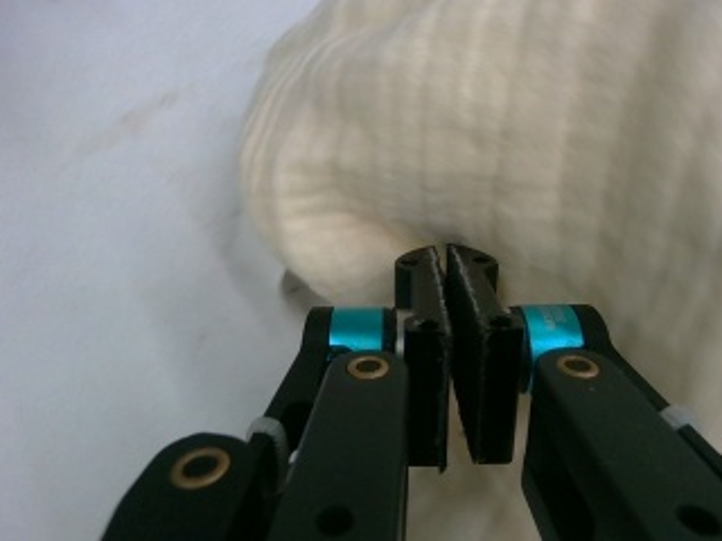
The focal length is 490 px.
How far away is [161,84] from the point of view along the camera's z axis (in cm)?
19.5

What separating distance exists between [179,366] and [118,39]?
14.9 cm

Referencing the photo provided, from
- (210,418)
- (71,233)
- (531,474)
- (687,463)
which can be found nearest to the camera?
(687,463)

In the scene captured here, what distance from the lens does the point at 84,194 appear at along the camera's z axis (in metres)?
0.17

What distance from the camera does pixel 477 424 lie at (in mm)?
79

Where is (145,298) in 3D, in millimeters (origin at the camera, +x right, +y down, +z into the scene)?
(-64, 8, 150)

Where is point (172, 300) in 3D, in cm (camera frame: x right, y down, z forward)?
(-5.6, 0.9, 14.9)

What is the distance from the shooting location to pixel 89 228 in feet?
0.54

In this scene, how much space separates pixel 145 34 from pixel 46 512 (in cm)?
18.1

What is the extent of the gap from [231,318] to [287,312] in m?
0.02

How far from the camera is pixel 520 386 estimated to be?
0.08 m

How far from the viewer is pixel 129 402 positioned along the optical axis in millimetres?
135

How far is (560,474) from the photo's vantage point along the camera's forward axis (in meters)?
0.06

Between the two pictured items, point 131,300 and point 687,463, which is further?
point 131,300

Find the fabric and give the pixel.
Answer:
(637,170)

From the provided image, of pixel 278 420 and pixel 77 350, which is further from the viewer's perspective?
pixel 77 350

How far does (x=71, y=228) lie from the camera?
6.44 inches

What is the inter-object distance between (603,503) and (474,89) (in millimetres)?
66
